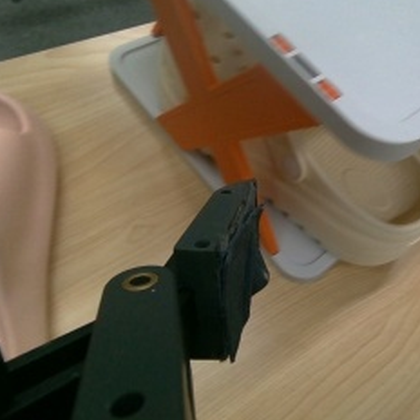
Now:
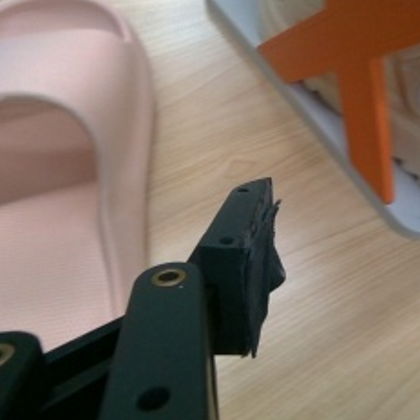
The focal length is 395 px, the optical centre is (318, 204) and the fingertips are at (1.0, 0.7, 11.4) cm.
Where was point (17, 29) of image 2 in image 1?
out of view
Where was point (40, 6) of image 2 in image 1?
out of view
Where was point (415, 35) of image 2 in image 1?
[268, 127]
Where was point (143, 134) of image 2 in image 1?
[45, 213]
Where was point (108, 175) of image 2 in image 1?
out of view
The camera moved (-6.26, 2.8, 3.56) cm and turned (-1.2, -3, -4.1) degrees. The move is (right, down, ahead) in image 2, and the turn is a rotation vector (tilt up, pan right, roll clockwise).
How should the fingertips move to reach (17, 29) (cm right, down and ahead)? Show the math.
Match in image 1: out of view, so can't triangulate
Estimated depth ~ 22.3 cm
Right of the camera ~ -17.3 cm
Down from the camera ~ -10.0 cm
Offset = (right, down, depth) - fingertips = (-17.3, -10.0, 22.3) - (1.0, 0.7, 11.4) = (-18.3, -10.7, 10.9) cm
Is that point where the fingertips would close? no
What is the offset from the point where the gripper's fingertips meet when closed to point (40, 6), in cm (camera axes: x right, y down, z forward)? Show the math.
Match in image 1: out of view, so can't triangulate
Estimated depth ~ 22.6 cm
Right of the camera ~ -16.1 cm
Down from the camera ~ -11.5 cm
Offset = (right, down, depth) - fingertips = (-16.1, -11.5, 22.6) - (1.0, 0.7, 11.4) = (-17.1, -12.2, 11.2) cm
Is that point where the fingertips would close? no
